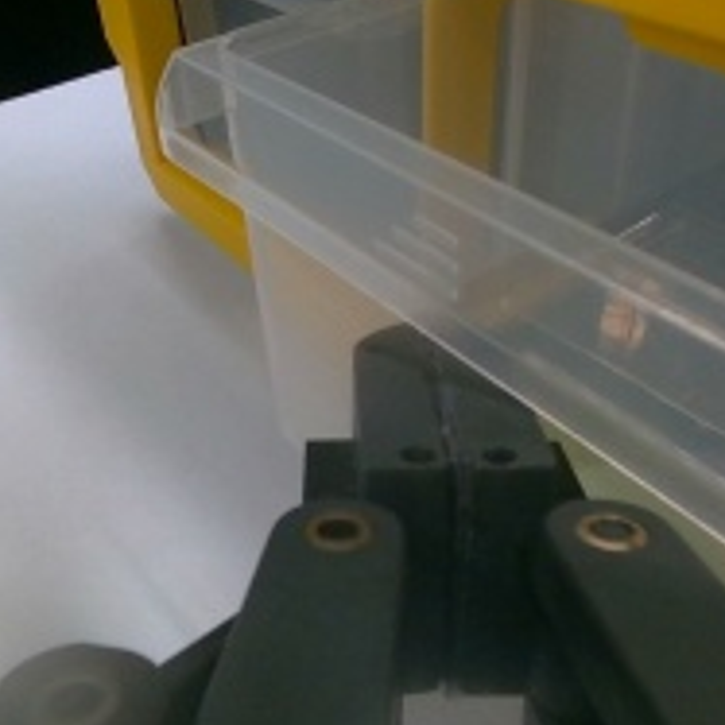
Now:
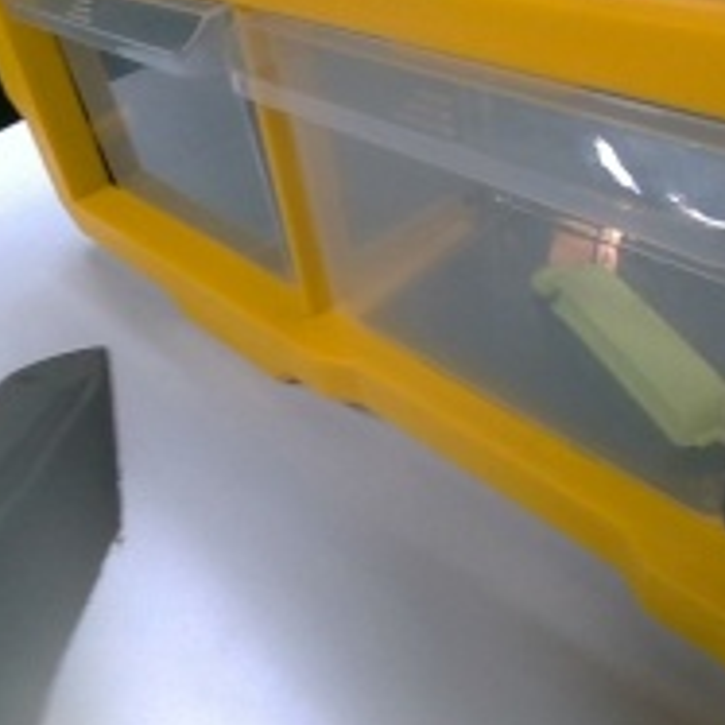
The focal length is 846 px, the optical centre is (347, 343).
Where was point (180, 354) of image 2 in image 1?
[257, 345]
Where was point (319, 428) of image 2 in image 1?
hidden
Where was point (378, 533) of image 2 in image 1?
hidden
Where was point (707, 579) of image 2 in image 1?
out of view
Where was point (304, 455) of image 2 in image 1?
hidden
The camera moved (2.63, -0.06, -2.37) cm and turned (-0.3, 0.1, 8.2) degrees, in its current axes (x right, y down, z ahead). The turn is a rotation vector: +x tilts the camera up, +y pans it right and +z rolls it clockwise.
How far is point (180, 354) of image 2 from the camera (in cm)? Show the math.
In image 1: (257, 345)
Lens distortion: small
Corrected for the turn = (257, 345) rotated by (0.3, -0.1, -8.2) degrees = (256, 354)
Parallax in x = 256 - 180 = 76 px
Pixels from centre = 256 - 347 = -91 px
Depth = (focal length * move right - pixels from centre * move ahead) / parallax = (846 * 2.63 - (-91) * (-2.37)) / 76 = (2224.98 - 215.67) / 76 = 2009.31 / 76 = 26.4 cm
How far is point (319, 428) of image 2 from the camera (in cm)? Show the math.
In image 1: hidden, so can't triangulate
Depth ~ 22.5 cm
